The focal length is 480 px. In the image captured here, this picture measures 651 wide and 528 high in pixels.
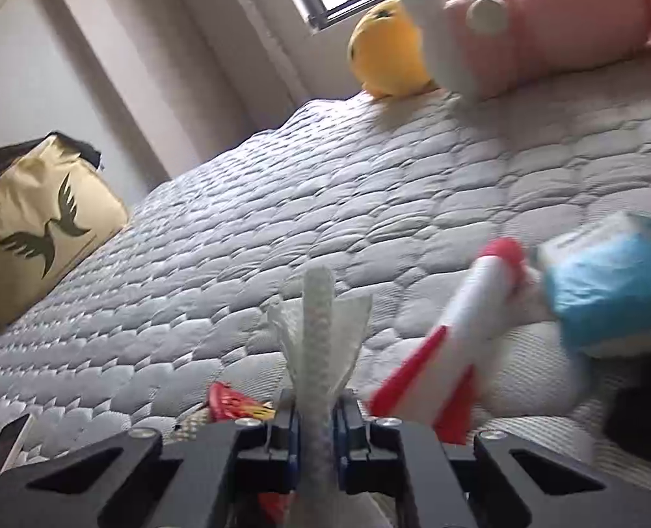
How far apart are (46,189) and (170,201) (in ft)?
1.202

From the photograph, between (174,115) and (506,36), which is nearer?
(506,36)

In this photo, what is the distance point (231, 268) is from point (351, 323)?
472mm

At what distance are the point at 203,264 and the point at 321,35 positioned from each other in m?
1.850

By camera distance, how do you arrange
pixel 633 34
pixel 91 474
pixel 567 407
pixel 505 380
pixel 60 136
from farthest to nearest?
pixel 60 136, pixel 633 34, pixel 505 380, pixel 567 407, pixel 91 474

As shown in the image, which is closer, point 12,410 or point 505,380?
point 505,380

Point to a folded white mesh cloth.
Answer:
(320, 330)

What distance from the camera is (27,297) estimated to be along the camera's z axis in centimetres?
112.7

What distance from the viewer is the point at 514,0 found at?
0.574 metres

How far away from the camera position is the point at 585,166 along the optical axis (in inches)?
14.94

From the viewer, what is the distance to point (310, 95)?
232.5 centimetres

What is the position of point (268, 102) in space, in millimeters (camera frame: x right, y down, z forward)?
(-281, -806, 2324)

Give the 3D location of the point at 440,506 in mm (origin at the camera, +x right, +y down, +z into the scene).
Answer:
(17, 34, 62)

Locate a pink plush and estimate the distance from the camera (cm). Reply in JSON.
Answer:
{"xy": [558, 12], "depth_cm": 54.2}

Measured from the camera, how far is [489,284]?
27.3 centimetres

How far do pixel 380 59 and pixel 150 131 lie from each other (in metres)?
1.338

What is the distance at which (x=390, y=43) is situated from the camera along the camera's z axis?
0.873 metres

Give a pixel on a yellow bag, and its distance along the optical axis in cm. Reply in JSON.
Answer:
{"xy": [38, 226], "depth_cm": 112.2}

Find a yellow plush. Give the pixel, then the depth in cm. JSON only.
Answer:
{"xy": [385, 50], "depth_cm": 88.5}

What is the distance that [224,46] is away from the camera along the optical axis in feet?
7.334

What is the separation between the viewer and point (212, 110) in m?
2.295
